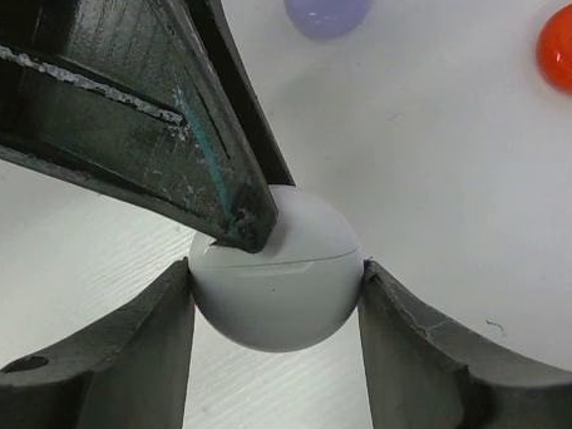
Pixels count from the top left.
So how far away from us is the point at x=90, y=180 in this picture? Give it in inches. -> 4.7
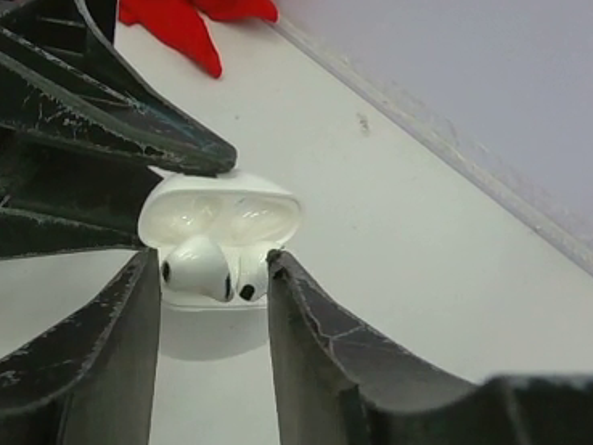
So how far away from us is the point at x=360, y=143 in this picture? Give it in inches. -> 21.4
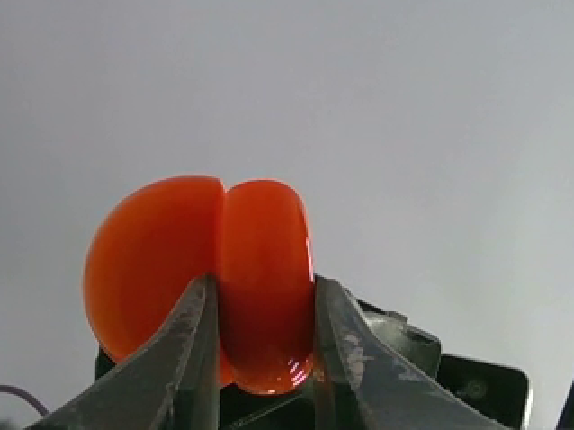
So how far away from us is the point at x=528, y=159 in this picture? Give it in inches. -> 36.4
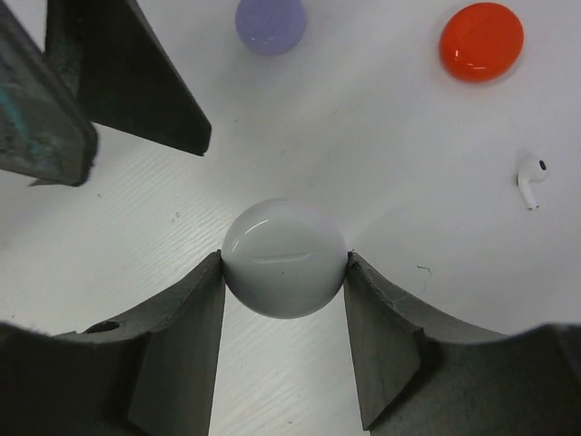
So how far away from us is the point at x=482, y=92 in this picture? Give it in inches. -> 9.2
